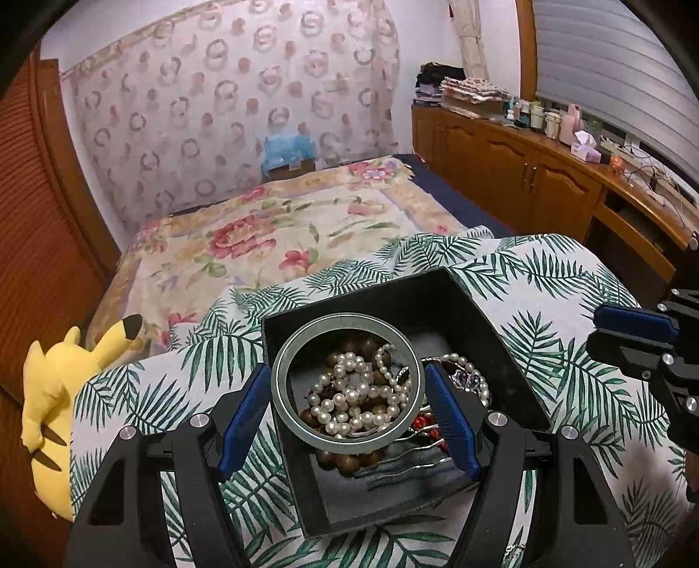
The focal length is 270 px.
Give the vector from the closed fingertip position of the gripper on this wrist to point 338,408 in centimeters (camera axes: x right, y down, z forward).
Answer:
(-0.6, 3.3, 2.4)

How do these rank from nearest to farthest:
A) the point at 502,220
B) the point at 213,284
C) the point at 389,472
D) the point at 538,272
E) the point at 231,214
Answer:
the point at 389,472 < the point at 538,272 < the point at 213,284 < the point at 231,214 < the point at 502,220

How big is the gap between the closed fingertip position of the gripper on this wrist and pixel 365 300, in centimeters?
5.4

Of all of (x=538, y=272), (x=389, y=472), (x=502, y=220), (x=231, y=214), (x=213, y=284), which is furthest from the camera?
(x=502, y=220)

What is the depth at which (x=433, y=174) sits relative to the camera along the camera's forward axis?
112.3 centimetres

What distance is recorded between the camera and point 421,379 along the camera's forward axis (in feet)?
0.383

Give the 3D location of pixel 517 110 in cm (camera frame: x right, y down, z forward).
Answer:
(103.4, -114.9, 110.4)

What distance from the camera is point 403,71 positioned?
143.5cm

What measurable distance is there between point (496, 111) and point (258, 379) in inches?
70.18

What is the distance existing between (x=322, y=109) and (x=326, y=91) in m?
0.142

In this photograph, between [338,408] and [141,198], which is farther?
[141,198]

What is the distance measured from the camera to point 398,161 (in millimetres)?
1182

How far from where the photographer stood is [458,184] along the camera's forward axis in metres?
1.576

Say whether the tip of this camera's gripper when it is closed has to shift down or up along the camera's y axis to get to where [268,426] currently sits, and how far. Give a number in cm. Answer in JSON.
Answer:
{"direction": "down", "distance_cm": 5.6}

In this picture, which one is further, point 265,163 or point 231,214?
point 265,163

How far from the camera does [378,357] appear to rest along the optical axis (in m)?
0.179

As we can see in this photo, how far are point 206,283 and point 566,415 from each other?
85.1 centimetres

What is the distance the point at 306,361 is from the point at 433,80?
2.046 m

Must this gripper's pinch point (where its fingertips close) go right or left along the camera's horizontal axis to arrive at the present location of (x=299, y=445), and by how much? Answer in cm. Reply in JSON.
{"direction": "left", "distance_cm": 2.8}

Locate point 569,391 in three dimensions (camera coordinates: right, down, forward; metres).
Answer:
(0.178, 0.076, 0.153)

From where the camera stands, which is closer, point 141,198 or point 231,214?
point 231,214

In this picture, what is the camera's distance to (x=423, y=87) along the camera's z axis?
147.0cm

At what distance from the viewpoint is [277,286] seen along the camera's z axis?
2.170ft

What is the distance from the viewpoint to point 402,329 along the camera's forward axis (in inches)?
7.76

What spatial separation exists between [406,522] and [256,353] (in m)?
0.171

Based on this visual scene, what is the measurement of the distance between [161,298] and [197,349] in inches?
25.88

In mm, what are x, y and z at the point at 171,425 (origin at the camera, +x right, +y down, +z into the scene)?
(-145, 105, 166)
